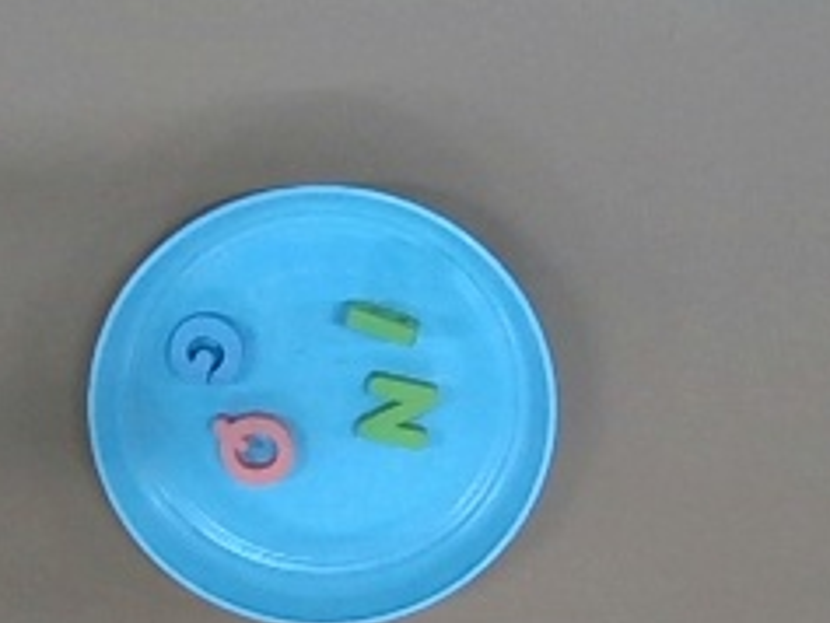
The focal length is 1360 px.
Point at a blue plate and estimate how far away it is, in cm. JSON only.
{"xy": [323, 369], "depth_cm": 59.0}
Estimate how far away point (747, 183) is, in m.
0.577
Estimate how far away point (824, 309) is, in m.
0.591
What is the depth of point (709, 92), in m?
0.568
